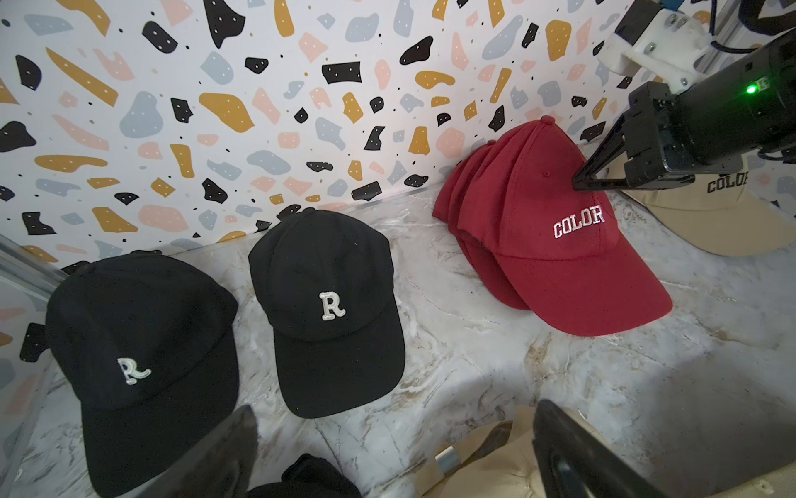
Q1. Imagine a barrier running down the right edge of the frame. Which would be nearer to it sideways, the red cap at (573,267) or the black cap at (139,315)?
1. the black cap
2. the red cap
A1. 2

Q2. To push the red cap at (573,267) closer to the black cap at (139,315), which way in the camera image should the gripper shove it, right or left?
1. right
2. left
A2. 2

